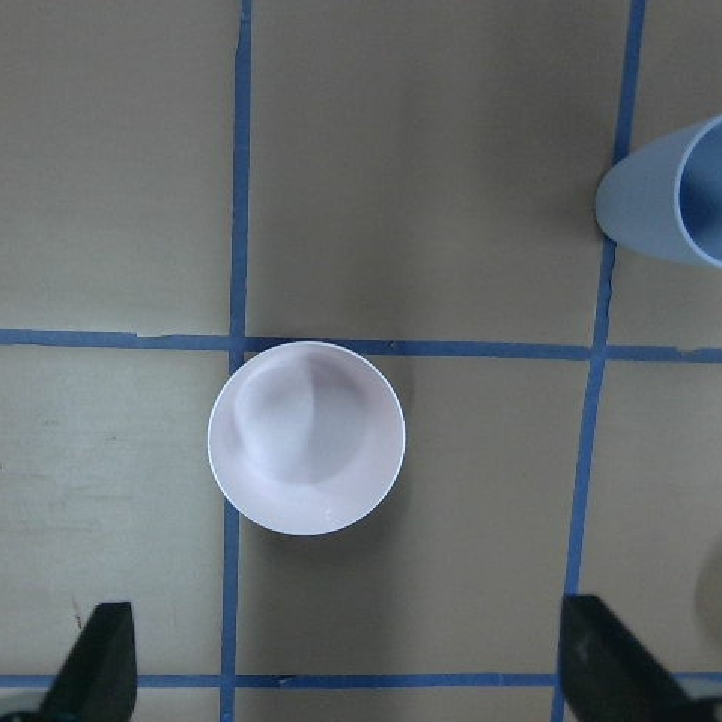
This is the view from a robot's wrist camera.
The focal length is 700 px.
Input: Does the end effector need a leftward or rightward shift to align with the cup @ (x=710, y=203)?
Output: I'm going with right.
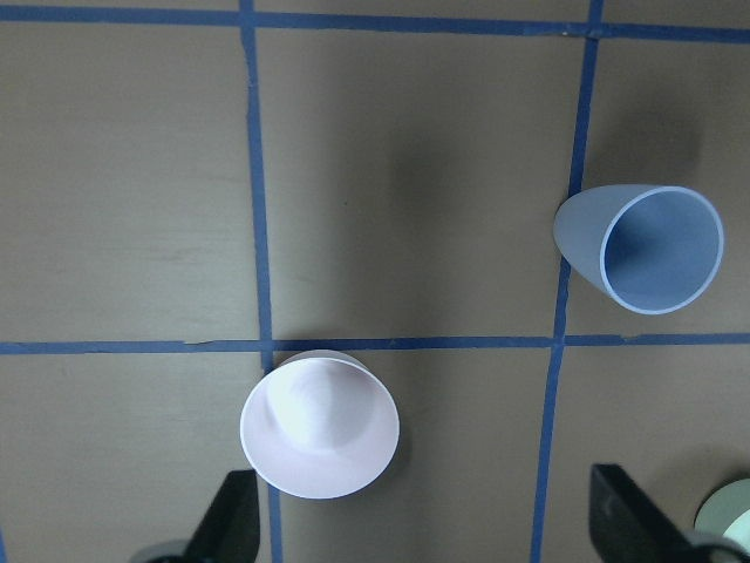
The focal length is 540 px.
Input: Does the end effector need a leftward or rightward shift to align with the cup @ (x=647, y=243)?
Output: I'm going with right.
